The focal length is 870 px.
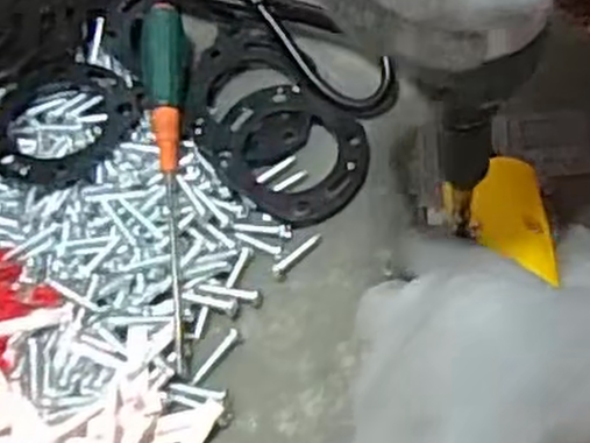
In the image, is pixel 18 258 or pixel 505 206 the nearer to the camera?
pixel 505 206

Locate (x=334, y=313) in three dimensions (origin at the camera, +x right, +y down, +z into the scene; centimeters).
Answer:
(1.5, 3.2, 32.0)

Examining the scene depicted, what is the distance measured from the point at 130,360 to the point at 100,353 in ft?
0.036

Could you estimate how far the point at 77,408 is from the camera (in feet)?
1.024

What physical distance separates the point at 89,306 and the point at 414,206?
0.395 feet

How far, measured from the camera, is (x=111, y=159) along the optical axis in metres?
0.353

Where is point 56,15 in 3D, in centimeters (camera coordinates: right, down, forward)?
(-10.0, -8.8, 38.5)

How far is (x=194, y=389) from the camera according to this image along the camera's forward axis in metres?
0.314

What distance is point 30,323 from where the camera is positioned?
323 millimetres

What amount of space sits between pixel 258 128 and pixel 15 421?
0.430 feet

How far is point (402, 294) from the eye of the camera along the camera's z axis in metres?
0.254

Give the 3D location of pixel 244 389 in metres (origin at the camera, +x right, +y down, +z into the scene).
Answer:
(-0.016, 0.056, 0.313)

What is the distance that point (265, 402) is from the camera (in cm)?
31.0

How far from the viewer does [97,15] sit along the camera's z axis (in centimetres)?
38.6

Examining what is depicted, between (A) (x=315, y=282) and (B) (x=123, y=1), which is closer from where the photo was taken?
(A) (x=315, y=282)

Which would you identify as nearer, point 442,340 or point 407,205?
point 442,340

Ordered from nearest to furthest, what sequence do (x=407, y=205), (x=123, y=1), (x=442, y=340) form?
1. (x=442, y=340)
2. (x=407, y=205)
3. (x=123, y=1)

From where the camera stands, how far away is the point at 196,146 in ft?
1.156

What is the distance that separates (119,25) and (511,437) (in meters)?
0.252

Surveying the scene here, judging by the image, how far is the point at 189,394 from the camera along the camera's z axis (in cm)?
31.3

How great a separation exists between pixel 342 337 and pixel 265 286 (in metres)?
0.035

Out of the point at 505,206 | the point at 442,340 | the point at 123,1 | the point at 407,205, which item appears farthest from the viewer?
the point at 123,1

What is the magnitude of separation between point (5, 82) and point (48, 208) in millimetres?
61
